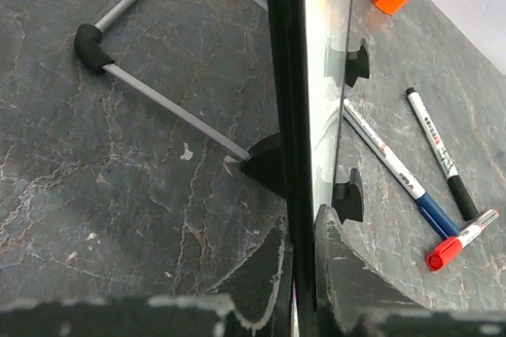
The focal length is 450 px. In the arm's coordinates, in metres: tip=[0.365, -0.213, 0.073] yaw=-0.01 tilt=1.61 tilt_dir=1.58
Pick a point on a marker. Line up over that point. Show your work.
Marker: at (469, 211)
Where the gripper would land: (215, 290)
Offset right in the image ≈ 0.221 m
Offset up in the image ≈ 0.134 m
Image right, in the arm's axes = (cos(yaw), sin(yaw)) = (cos(-0.01), sin(-0.01)) = (1.000, -0.010)
Image up, in the arm's axes = (-sin(yaw), cos(yaw)) = (0.010, 1.000)
Move = offset right × image right + offset up × image up = 0.221 × (1.000, -0.010) + 0.134 × (0.010, 1.000) = (0.222, 0.132) m
New position = tip + move = (0.365, -0.213) + (0.222, 0.132) = (0.587, -0.081) m
Length of the move = √(0.222² + 0.132²) = 0.258 m
Lined up to begin with (within 0.02 m)? 0.258 ≥ 0.02, so no
